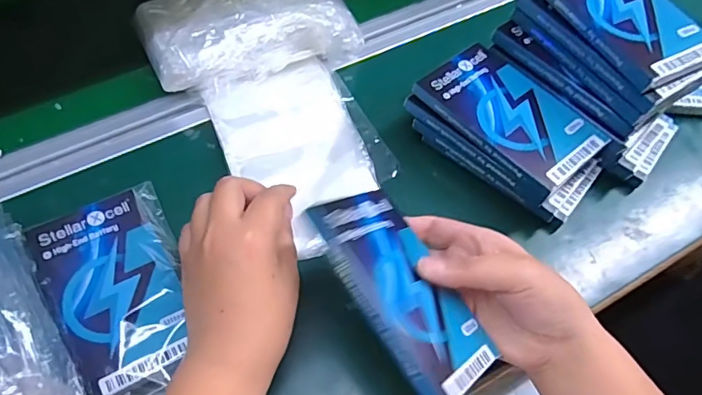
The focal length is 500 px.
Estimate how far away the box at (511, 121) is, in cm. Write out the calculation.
Endpoints: (448, 60), (577, 172)
Real size ≈ 13.2 cm
Size in pixels = √((577 - 448)² + (172 - 60)²) = 171 px
Distance from the camera = focal length · real size / size in pixels = 500 · 13.2 / 171 = 38.6 cm
